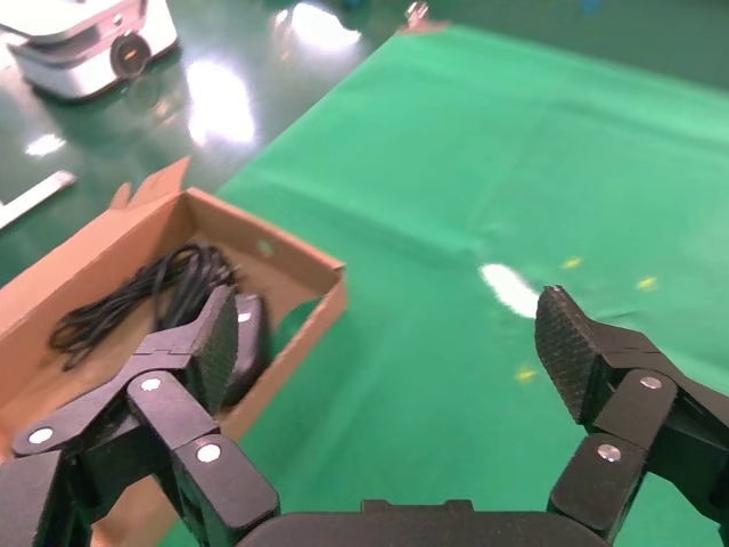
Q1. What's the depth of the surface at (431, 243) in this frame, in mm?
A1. It's about 462 mm away.

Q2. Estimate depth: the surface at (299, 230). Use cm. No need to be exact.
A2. Close to 47 cm.

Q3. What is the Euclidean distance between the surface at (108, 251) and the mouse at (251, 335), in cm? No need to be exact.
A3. ~14 cm

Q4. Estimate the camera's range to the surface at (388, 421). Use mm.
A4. The surface at (388, 421) sits about 360 mm away.

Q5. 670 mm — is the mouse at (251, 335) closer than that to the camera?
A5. Yes

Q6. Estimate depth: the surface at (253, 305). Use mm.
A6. It's roughly 391 mm from the lens.

